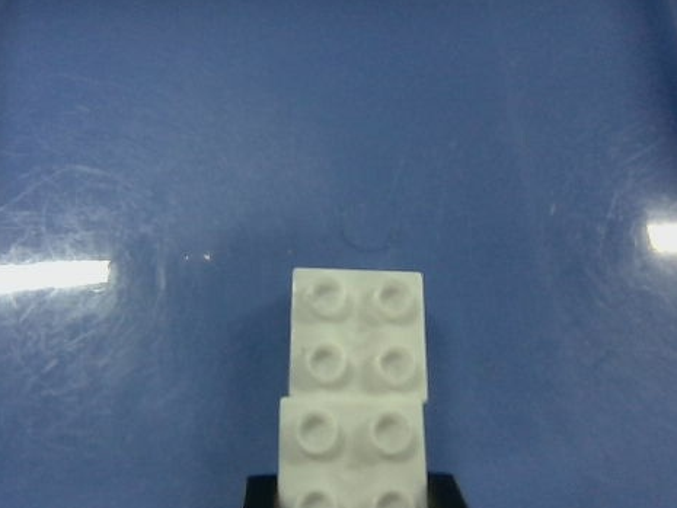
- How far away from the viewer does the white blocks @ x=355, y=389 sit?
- Roughly 15.6 centimetres.
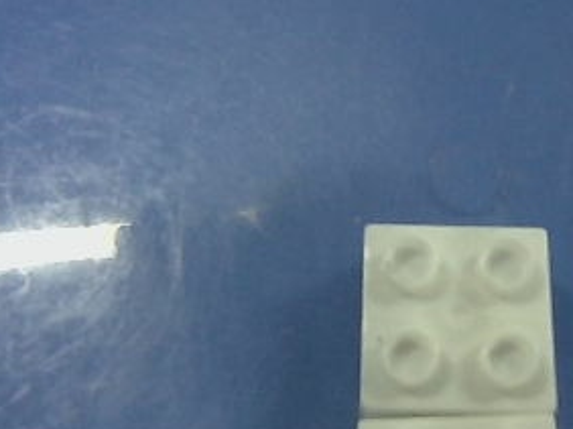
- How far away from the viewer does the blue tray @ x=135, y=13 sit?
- Roughly 20.8 centimetres.
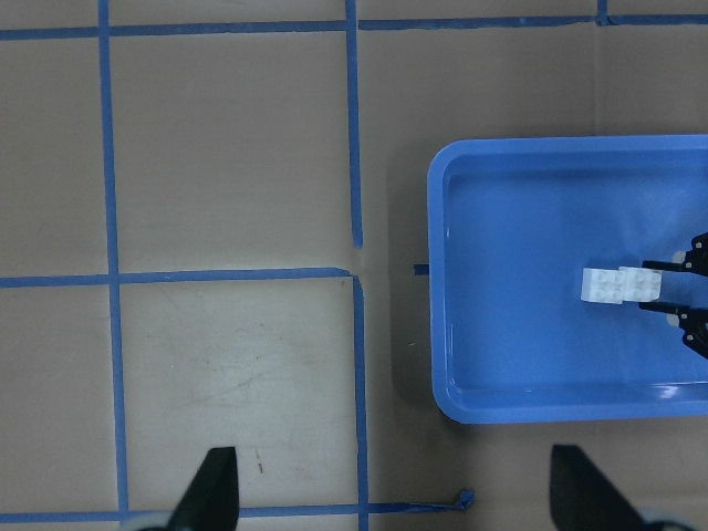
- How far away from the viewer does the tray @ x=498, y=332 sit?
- Roughly 51.0 centimetres.
